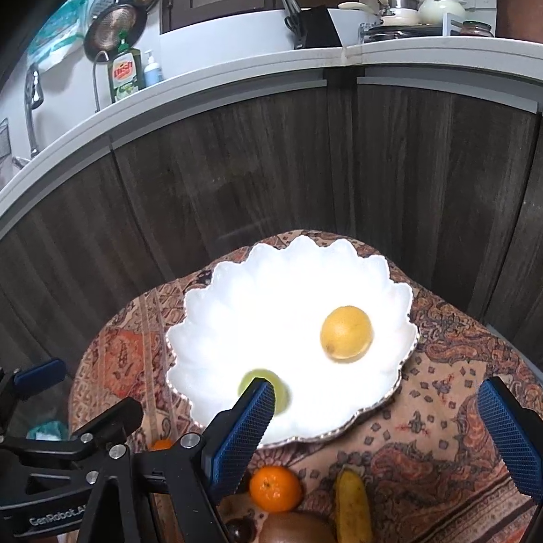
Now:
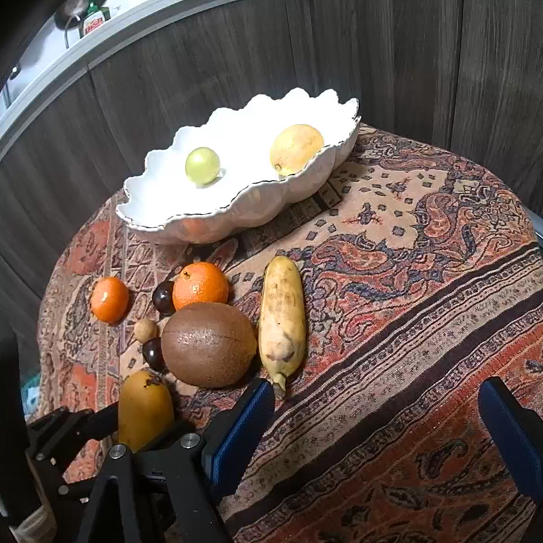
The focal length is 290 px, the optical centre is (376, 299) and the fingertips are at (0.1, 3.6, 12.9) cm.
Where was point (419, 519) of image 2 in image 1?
out of view
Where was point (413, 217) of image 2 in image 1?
[455, 426]
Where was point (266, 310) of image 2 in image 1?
[344, 523]
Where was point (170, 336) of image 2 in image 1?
[268, 541]
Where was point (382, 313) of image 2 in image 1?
[427, 517]
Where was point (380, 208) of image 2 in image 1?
[429, 420]
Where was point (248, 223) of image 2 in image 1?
[316, 438]
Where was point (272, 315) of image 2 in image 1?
[350, 529]
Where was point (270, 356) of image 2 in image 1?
out of view
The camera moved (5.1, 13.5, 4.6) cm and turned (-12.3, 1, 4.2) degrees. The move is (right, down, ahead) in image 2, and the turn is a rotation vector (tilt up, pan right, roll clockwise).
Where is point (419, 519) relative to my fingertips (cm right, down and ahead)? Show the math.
Same point in image 1: out of view, so can't triangulate
Depth ~ 12.0 cm
Right of the camera ~ 2.3 cm
Down from the camera ~ 11.8 cm
Offset = (right, down, depth) - fingertips = (2.3, 11.8, 12.0) - (0.1, 3.6, 12.9) = (2.2, 8.2, -0.9) cm
Would the fingertips close on that exact spot? no
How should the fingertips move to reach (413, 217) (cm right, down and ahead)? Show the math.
Same point in image 1: (455, 426)
Lens distortion: too large to triangulate
Depth ~ 24.4 cm
Right of the camera ~ 3.3 cm
Down from the camera ~ -7.1 cm
Offset = (right, down, depth) - fingertips = (3.3, -7.1, 24.4) - (0.1, 3.6, 12.9) = (3.2, -10.7, 11.5) cm
Would the fingertips close on that exact spot? no
